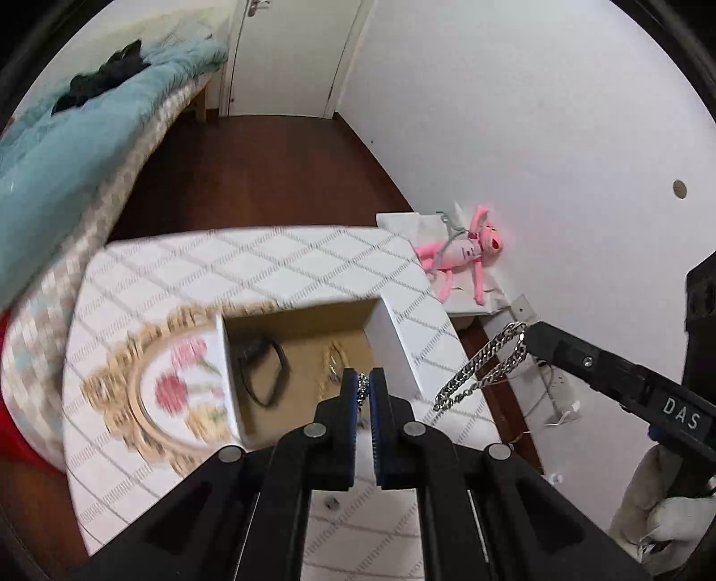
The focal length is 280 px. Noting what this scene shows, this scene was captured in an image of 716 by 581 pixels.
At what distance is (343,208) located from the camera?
3.999ft

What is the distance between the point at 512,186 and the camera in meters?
0.720

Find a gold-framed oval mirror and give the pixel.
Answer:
[166,385]

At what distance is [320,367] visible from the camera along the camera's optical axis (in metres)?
0.308

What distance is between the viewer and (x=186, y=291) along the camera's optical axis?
0.306 meters

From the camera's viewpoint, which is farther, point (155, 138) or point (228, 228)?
point (228, 228)

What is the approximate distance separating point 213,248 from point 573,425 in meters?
0.999

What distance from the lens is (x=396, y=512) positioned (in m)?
0.233

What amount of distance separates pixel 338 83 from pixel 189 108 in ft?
3.774

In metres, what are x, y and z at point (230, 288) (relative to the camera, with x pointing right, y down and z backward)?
(-0.170, -0.020, -0.330)

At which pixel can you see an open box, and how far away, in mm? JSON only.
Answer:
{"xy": [394, 331], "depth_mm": 284}

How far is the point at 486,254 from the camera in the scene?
0.821 meters

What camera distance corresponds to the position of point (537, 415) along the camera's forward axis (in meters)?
0.714

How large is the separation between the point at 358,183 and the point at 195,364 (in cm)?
134.7

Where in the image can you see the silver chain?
[483,371]

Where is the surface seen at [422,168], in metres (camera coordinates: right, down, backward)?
(0.278, -0.606, -1.105)

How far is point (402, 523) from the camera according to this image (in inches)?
8.94

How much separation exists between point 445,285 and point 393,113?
1.041m

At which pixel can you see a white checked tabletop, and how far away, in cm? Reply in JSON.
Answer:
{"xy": [251, 264], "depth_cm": 36.0}

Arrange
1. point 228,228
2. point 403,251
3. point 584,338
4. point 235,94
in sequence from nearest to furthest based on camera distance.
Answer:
point 403,251 → point 584,338 → point 228,228 → point 235,94

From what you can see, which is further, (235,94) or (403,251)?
(235,94)
